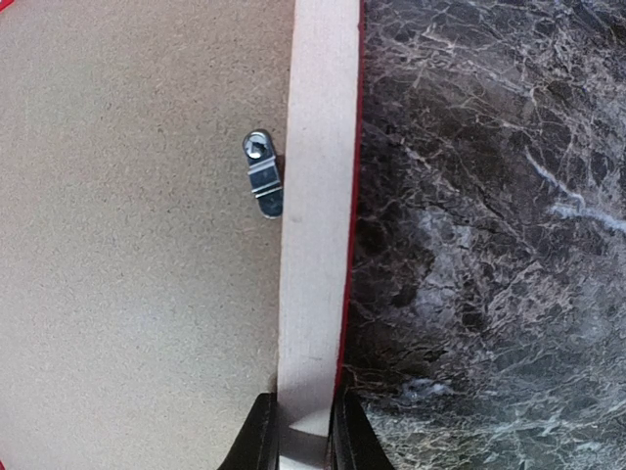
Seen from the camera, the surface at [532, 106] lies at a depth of 0.078 m.
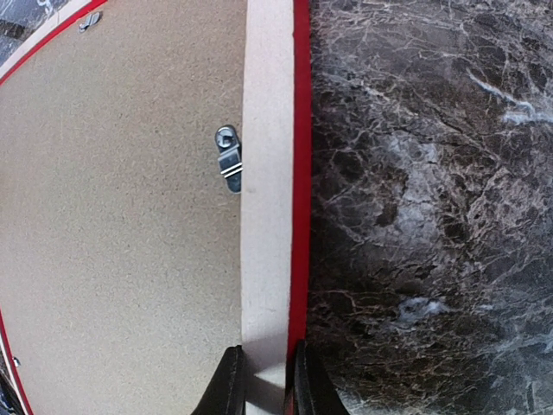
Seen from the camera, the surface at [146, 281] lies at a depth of 0.117 m.
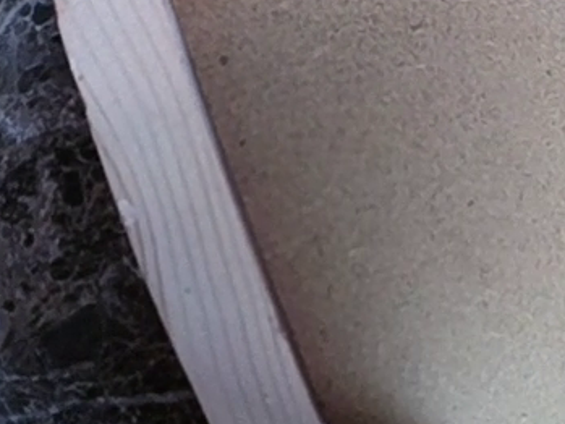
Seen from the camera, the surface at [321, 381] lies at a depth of 0.094 m.
